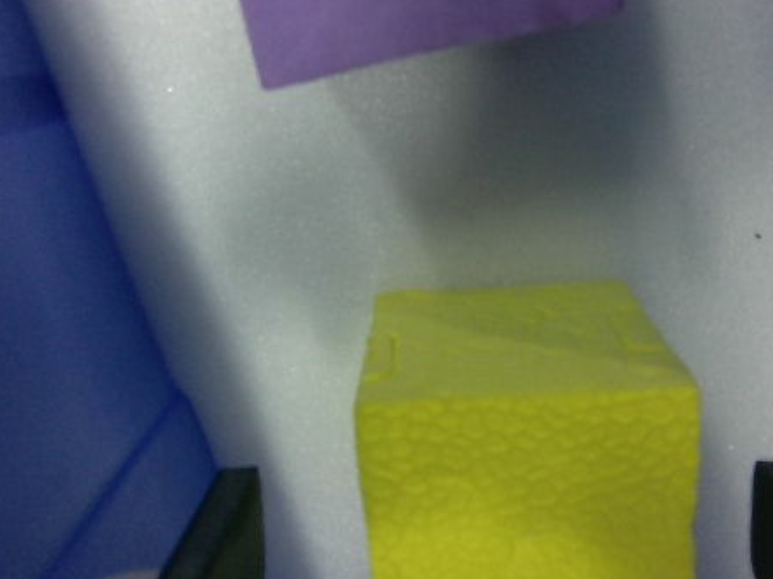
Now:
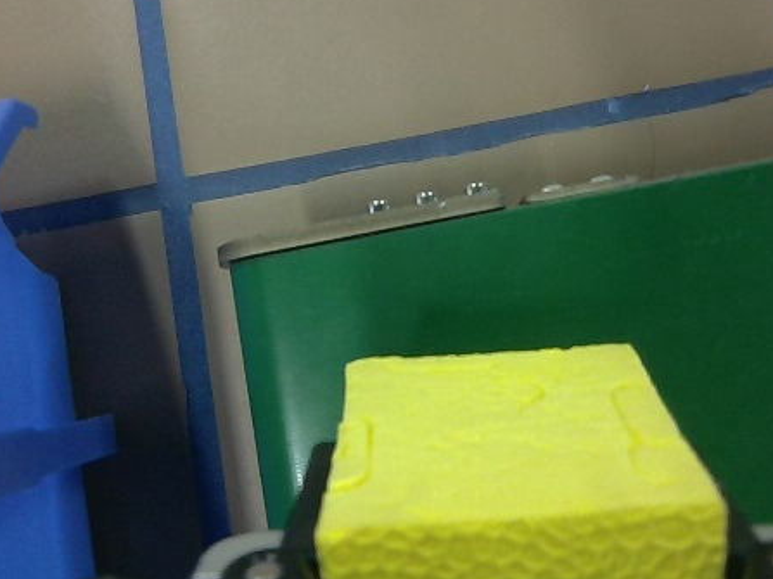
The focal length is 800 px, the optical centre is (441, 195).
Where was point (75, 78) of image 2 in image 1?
out of view
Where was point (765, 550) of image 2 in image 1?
on the gripper
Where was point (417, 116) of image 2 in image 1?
out of view
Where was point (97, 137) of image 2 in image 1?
out of view
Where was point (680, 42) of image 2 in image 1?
out of view
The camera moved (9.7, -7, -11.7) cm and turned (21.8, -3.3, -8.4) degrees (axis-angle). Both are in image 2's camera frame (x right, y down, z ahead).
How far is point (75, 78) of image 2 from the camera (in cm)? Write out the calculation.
Same point in image 1: out of view, so can't triangulate
Depth ≈ 32.7 cm
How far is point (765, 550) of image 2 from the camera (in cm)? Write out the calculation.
Same point in image 1: it moves with the camera, so can't triangulate
Depth ≈ 12.0 cm
